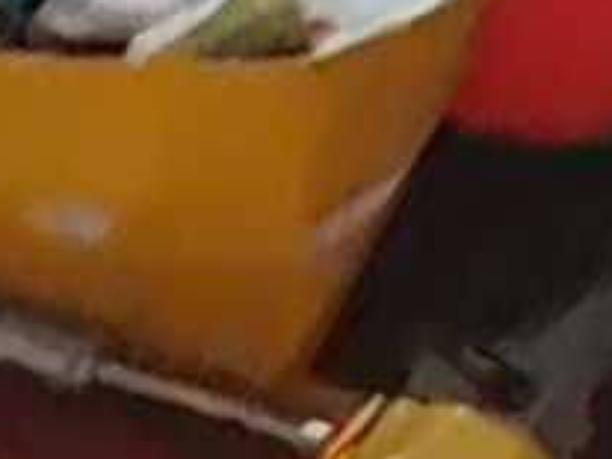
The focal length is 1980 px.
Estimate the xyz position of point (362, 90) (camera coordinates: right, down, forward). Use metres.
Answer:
(0.012, -0.031, 0.446)

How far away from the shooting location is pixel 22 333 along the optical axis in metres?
0.48

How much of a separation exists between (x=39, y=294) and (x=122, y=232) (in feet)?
0.11

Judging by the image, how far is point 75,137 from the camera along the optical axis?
445 millimetres

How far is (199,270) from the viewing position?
46.0 centimetres

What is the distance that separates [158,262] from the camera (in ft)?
1.51

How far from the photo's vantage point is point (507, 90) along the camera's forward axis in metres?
0.54

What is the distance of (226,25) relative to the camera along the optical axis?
0.45 meters

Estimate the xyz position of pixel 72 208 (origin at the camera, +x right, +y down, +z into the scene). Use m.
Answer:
(-0.054, -0.005, 0.458)

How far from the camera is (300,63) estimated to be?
435 mm

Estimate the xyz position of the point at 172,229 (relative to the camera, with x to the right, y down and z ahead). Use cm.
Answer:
(-3.0, 0.0, 45.4)

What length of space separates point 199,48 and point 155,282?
0.06 m

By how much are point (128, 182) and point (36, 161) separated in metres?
0.02

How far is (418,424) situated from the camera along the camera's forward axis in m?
0.49

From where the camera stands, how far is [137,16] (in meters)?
0.49
